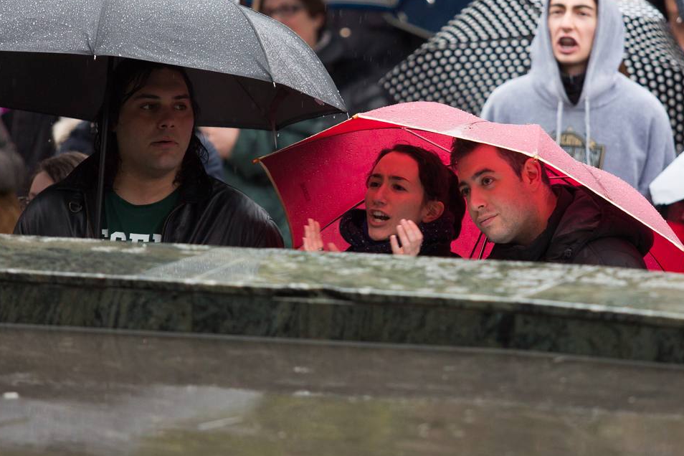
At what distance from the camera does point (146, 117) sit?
11197mm

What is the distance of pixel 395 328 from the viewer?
7.70 m

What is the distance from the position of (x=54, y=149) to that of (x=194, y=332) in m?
10.3

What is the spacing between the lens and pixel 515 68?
16607 millimetres

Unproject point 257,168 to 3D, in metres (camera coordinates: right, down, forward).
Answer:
(-0.43, -0.30, 16.82)

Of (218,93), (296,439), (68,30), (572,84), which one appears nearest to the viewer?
(296,439)

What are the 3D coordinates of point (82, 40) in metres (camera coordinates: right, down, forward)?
(-0.77, -0.55, 9.80)

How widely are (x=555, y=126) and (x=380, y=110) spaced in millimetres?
4027

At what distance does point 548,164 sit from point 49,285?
8.57 feet

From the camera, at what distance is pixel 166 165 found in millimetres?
11127

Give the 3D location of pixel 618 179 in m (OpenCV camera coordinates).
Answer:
(0.93, -0.16, 11.15)

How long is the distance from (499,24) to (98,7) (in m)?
6.91

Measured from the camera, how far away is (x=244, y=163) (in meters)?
17.0

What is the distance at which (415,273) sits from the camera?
810cm

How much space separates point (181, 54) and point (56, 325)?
6.41 feet

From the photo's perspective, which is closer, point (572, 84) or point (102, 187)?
point (102, 187)

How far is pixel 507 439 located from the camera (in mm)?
6324

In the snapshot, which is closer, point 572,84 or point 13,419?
point 13,419

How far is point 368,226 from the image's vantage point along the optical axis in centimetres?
1169

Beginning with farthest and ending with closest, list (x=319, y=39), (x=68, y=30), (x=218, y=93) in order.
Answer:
(x=319, y=39) → (x=218, y=93) → (x=68, y=30)

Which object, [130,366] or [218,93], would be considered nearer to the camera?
[130,366]

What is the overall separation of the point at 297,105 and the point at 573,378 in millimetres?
4807

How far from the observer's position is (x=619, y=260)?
10.4m
